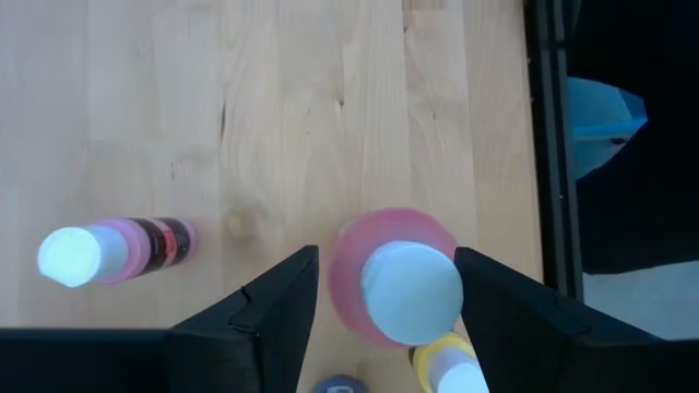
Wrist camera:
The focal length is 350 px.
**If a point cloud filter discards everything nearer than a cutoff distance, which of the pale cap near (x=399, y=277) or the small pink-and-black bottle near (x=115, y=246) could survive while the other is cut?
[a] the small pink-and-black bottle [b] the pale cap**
a

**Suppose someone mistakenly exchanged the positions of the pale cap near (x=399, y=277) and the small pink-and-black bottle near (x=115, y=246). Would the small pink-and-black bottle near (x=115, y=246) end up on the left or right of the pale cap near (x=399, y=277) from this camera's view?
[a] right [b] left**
a

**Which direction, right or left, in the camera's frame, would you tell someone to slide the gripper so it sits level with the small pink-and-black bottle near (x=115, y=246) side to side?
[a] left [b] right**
a

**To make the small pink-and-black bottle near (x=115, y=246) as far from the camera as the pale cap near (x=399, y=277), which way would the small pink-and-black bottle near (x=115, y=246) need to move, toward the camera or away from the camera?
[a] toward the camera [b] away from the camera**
a

